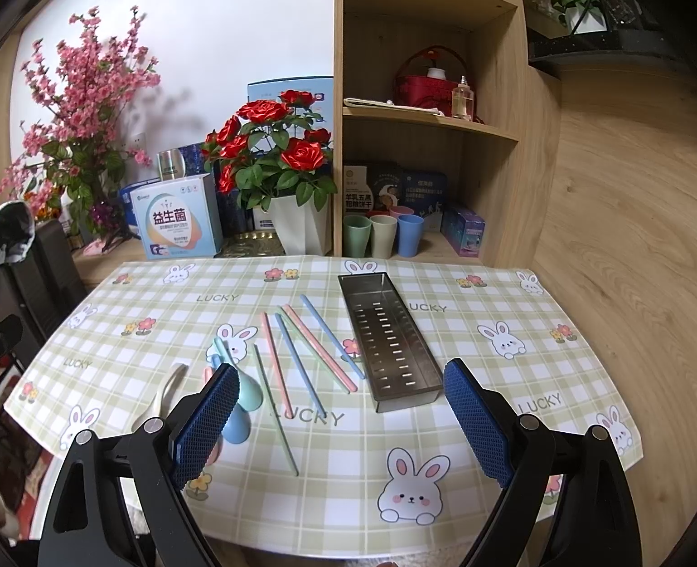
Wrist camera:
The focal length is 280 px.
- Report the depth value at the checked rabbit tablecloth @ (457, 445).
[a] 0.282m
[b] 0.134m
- [a]
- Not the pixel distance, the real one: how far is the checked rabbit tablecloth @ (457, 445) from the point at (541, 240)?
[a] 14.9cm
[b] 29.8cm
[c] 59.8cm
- [c]
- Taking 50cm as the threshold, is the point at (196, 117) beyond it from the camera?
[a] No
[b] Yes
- [b]
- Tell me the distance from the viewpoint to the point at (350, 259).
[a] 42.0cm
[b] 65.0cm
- [b]
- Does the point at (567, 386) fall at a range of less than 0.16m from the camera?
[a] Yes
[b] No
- [b]
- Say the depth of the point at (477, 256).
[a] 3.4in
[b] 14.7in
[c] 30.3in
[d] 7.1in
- [c]
